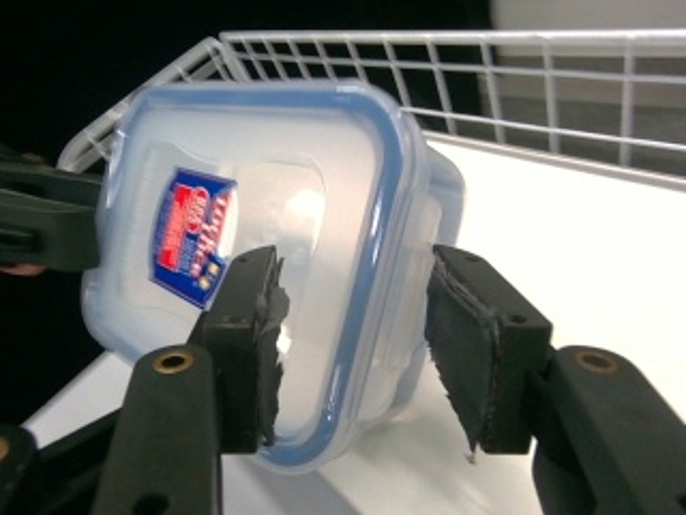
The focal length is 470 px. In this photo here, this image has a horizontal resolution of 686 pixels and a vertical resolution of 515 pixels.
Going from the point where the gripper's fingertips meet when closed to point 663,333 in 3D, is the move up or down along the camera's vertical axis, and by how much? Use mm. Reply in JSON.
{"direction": "down", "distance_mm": 45}

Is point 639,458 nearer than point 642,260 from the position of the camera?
Yes

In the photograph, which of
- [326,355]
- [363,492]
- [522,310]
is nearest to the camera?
[522,310]

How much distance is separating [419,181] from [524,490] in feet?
0.84

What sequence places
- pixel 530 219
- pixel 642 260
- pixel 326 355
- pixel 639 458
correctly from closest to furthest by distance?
pixel 639 458 < pixel 326 355 < pixel 642 260 < pixel 530 219

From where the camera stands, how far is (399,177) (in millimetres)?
100

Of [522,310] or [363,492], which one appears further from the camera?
[363,492]

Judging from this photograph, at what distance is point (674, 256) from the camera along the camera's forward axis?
0.36 m

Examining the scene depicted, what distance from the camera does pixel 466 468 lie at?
11.94 inches

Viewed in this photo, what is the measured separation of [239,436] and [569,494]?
0.158ft

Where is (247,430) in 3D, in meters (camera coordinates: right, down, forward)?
(-0.015, 0.027, 0.073)

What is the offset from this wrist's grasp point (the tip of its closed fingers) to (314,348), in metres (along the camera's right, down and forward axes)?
(-0.009, 0.016, 0.001)

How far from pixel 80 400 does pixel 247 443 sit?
0.52 m

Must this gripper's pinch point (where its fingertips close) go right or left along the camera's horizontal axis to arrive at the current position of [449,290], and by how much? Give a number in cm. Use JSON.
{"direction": "right", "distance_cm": 1.9}

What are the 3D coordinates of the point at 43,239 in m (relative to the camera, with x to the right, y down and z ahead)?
(-0.128, -0.008, 0.191)

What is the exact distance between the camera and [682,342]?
31.9 cm

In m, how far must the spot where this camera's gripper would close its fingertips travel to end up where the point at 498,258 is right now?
0.33

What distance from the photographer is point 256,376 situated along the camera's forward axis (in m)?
0.07

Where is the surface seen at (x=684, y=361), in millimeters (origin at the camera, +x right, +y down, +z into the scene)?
(218, 66, 310)

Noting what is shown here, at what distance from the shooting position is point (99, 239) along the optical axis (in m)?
0.20

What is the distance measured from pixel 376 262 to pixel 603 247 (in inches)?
13.72

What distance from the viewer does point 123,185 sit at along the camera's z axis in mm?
198

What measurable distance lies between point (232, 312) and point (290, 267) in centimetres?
5.4

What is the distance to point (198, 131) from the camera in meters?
0.17

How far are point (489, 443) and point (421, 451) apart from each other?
0.26 metres

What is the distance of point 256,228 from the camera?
14.9cm

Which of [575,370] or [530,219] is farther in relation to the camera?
[530,219]
